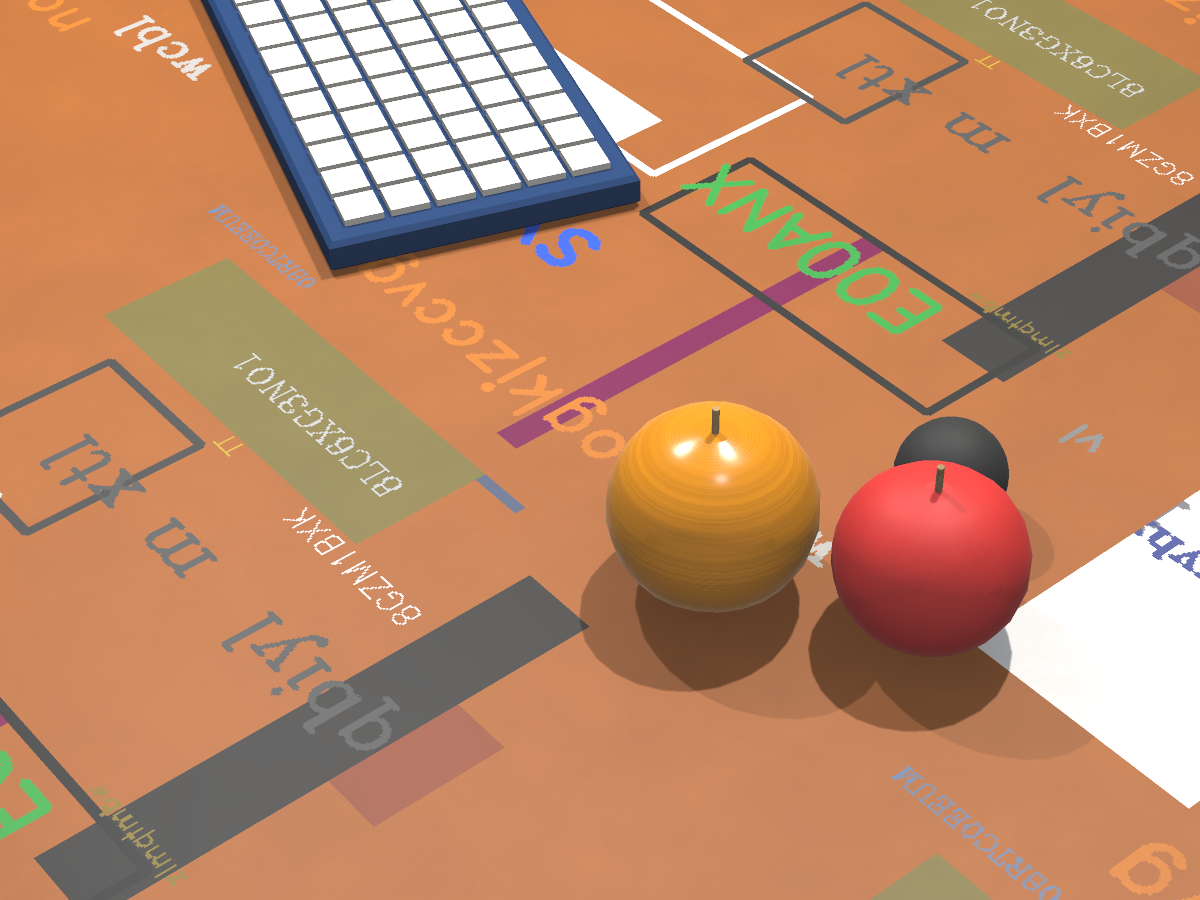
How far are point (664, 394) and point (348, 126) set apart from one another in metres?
0.198

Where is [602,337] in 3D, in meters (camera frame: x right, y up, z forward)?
(0.001, 0.043, 0.989)

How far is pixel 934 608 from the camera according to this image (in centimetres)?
82.4

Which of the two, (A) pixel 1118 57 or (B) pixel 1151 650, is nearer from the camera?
(B) pixel 1151 650

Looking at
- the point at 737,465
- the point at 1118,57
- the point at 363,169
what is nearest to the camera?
the point at 737,465

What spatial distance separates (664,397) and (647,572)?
127 mm

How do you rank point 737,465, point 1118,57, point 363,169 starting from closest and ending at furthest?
1. point 737,465
2. point 363,169
3. point 1118,57

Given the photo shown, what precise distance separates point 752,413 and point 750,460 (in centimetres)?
2.5

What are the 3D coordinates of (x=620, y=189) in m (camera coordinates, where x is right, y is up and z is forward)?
(0.008, 0.105, 1.044)

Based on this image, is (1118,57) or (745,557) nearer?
(745,557)

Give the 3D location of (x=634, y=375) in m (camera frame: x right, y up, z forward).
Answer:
(0.013, 0.028, 0.972)

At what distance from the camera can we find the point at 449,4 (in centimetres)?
113.6

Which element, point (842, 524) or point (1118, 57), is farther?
point (1118, 57)

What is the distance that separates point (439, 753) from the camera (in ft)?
2.725

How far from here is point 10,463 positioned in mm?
936

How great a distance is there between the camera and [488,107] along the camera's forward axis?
3.539 ft

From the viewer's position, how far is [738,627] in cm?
87.2

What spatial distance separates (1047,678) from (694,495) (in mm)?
133

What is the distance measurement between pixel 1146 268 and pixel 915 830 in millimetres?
308

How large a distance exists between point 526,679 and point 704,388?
0.529 feet

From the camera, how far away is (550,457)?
93.7 centimetres

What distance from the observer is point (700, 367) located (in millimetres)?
975

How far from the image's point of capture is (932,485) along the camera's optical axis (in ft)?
2.740
